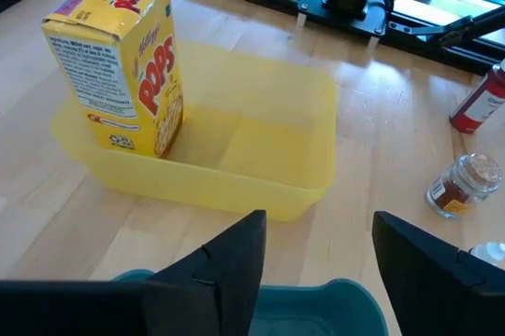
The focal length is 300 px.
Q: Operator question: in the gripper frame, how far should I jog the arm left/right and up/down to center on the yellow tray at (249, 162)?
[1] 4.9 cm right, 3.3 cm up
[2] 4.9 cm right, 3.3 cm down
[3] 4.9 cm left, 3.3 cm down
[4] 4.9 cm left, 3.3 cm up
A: 3
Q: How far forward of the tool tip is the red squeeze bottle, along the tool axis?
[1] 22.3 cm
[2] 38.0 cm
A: 1
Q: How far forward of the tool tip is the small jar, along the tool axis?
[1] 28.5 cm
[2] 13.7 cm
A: 2
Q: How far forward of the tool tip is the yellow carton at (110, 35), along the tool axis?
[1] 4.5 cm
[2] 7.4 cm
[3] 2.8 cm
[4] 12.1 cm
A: 2
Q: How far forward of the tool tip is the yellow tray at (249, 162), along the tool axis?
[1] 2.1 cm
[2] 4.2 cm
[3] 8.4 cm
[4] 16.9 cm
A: 4
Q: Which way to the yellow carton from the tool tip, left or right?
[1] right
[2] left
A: 2
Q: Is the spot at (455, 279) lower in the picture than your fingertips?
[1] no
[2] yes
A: 2
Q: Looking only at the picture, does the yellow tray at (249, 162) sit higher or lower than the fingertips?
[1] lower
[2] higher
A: 2
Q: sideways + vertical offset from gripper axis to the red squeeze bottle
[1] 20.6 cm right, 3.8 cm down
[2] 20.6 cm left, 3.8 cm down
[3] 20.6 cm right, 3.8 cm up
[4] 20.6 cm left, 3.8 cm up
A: 3
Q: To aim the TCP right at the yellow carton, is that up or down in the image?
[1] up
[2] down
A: 1
